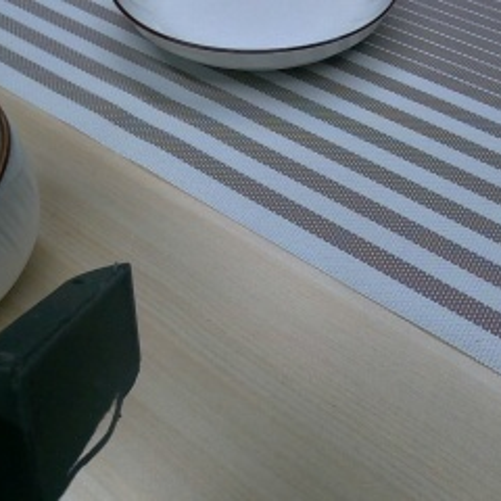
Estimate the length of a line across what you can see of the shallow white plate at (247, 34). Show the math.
True size ≈ 12.5 cm
Edges: (142, 34), (368, 34)
Size in the image = 368 - 142 = 226 px
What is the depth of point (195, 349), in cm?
18.4
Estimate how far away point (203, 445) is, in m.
0.165
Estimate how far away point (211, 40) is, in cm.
28.2
